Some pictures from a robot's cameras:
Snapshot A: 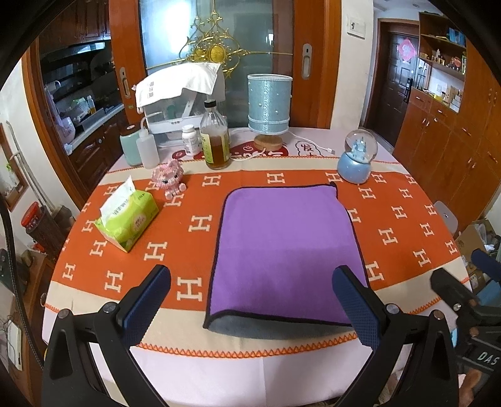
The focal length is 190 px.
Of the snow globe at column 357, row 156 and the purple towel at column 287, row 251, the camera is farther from the snow globe.
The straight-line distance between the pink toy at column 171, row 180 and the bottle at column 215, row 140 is fifteen centimetres.
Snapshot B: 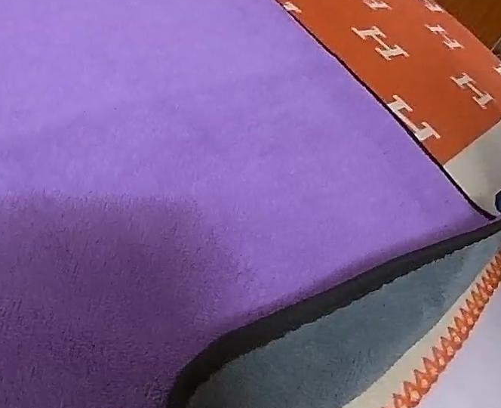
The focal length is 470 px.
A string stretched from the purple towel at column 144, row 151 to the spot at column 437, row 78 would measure thirty-two centimetres.
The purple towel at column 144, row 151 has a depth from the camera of twenty centimetres.
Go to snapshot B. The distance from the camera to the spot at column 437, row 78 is forty-one centimetres.
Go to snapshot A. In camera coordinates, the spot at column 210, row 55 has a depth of fifty-five centimetres.
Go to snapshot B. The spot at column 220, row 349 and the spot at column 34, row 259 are seven centimetres apart.
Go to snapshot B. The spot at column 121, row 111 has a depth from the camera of twenty-one centimetres.
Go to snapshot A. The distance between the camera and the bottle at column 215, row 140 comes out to forty-eight centimetres.
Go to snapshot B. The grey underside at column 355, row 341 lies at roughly seventeen centimetres from the camera.
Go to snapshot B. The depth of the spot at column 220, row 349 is fourteen centimetres.
